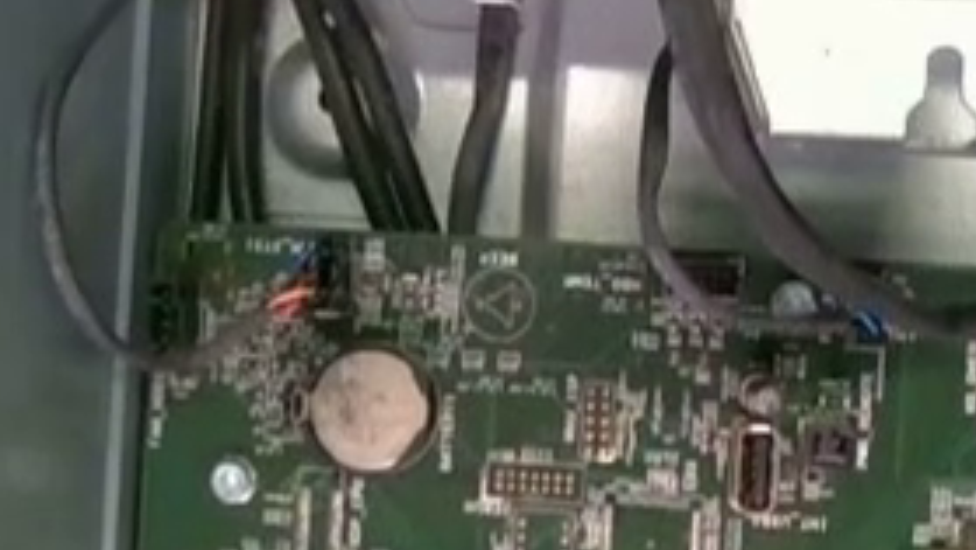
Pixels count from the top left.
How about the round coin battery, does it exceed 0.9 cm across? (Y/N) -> Y
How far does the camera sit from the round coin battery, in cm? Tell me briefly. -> About 23.2 cm.
